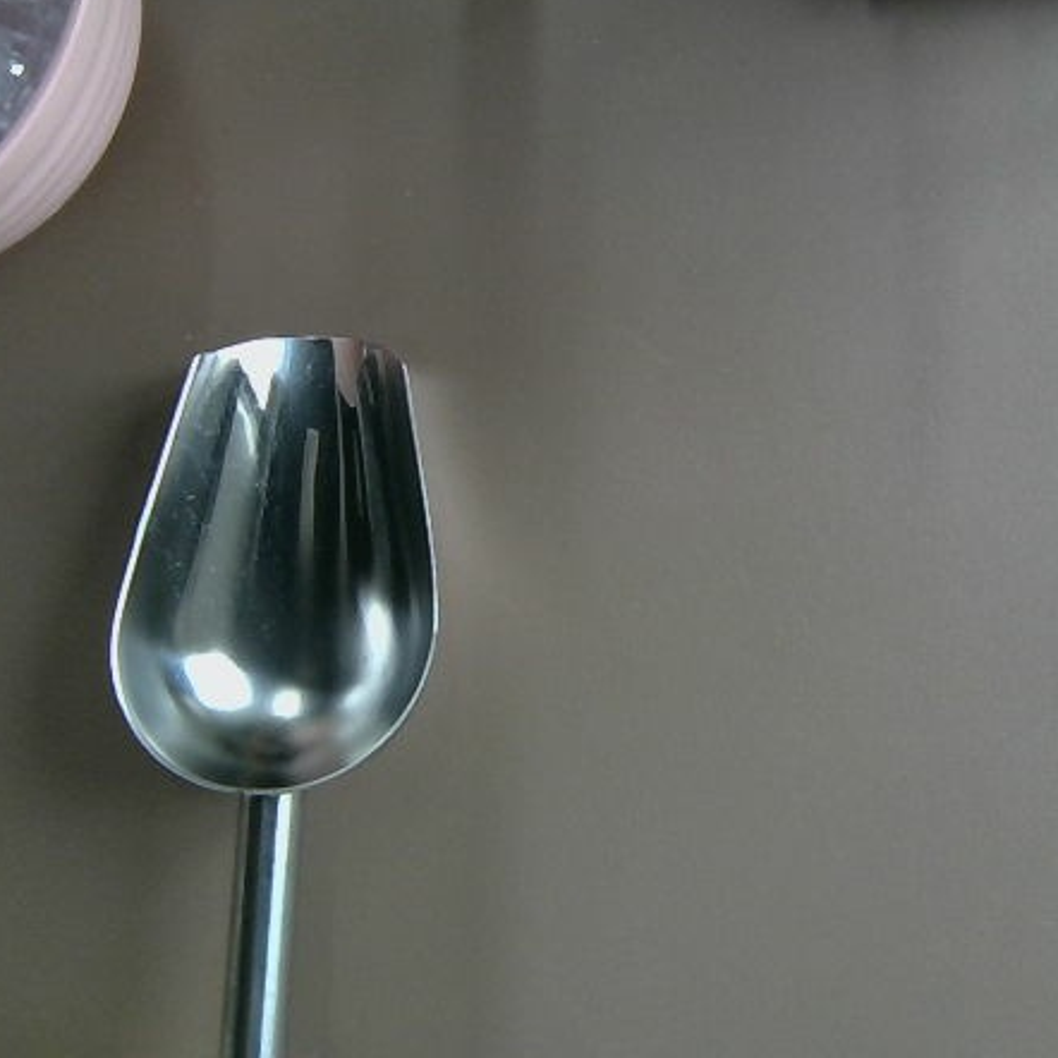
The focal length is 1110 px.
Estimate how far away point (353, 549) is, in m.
0.36
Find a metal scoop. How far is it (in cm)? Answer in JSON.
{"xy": [271, 637], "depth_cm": 35.3}
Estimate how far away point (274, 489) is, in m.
0.36
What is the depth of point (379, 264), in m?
0.38
